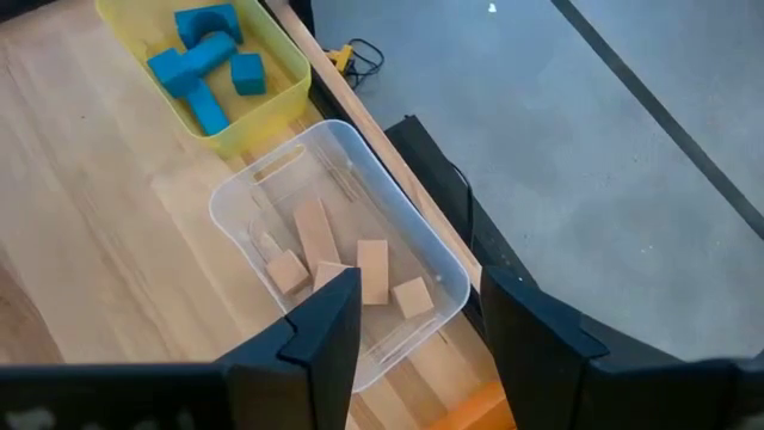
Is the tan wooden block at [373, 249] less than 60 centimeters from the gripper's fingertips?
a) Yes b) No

a

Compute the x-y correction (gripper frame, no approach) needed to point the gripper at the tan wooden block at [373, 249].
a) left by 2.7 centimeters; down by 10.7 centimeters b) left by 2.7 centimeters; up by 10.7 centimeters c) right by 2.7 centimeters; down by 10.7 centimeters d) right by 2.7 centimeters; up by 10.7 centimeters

a

